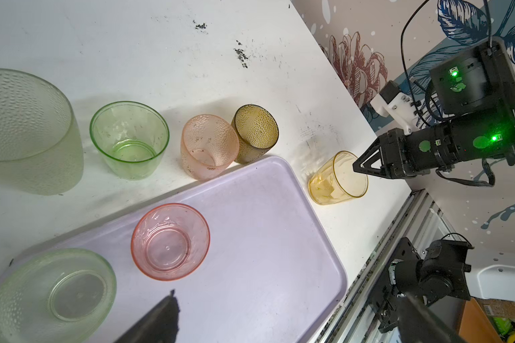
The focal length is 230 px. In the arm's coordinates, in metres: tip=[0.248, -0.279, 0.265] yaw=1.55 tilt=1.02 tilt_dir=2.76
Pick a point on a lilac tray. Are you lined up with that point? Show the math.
Lilac tray: pixel (263, 292)
Spot straight below the gripper: (187, 301)
Gap right in the picture ≈ 0.106 m
Gap up in the picture ≈ 0.010 m
Picture right, in the arm's axes = (cos(yaw), sin(yaw)) = (cos(1.55), sin(1.55)) = (0.021, 1.000)
Picture up, in the arm's axes = (-sin(yaw), cos(yaw)) = (-1.000, 0.021)
Move = gap right × picture right + gap up × picture up = 0.106 × (0.021, 1.000) + 0.010 × (-1.000, 0.021) = (-0.008, 0.106) m
Target = tip + move = (0.248, -0.279) + (-0.008, 0.106) = (0.240, -0.173) m
Length of the move = √((-0.008)² + 0.106²) = 0.106 m
Lined up (within 0.02 m)? 0.106 ≥ 0.02, so no
